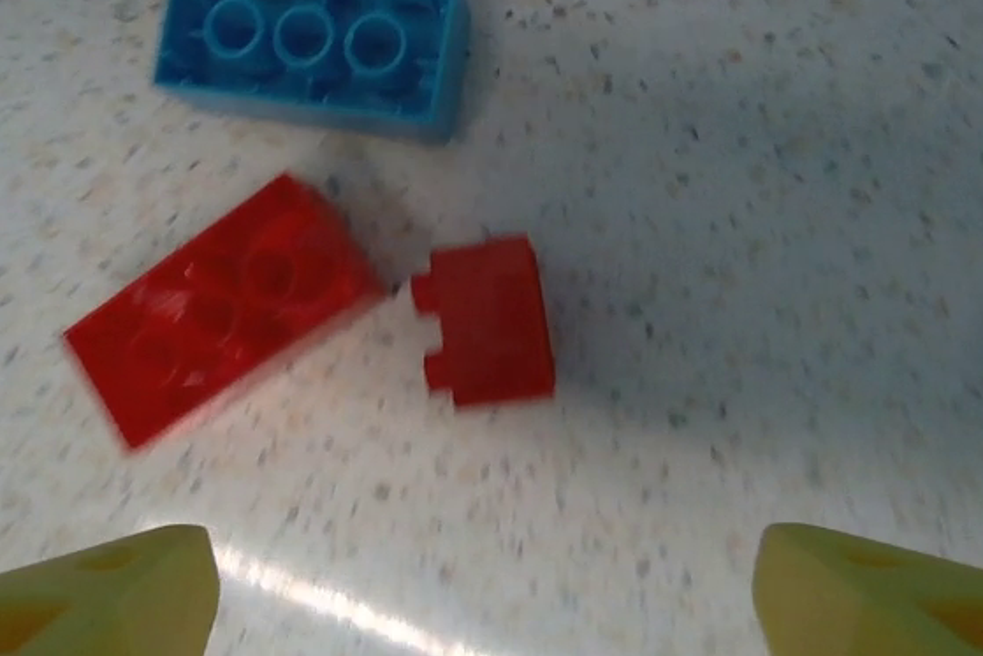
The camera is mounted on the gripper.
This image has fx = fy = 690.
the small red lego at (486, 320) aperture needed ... 21 mm.
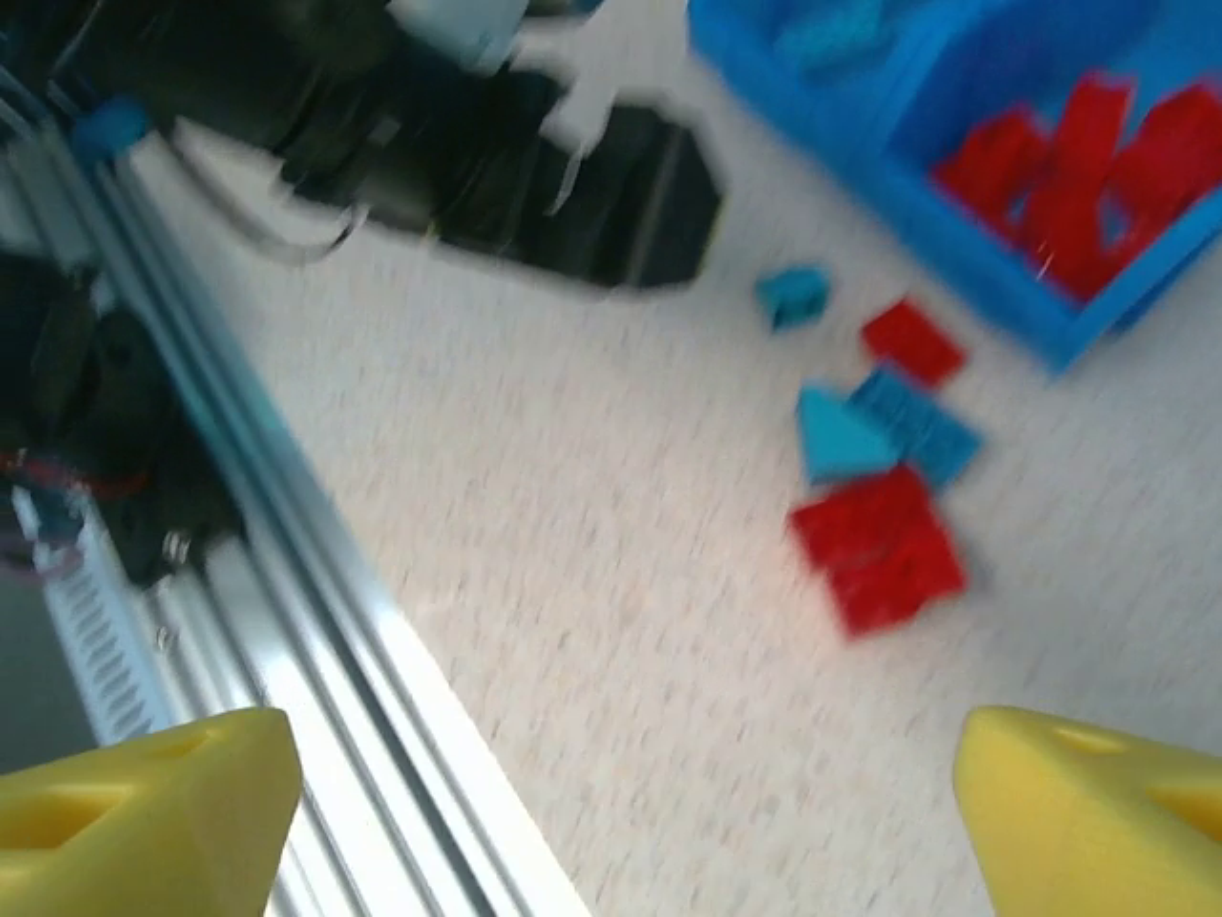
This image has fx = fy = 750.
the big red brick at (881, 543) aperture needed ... 59 mm.
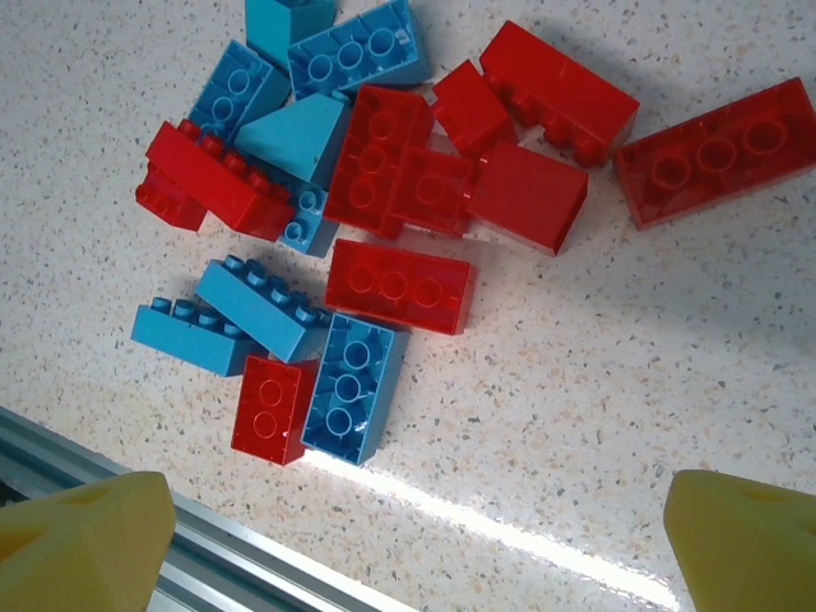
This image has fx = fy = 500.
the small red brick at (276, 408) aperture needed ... 34 mm.
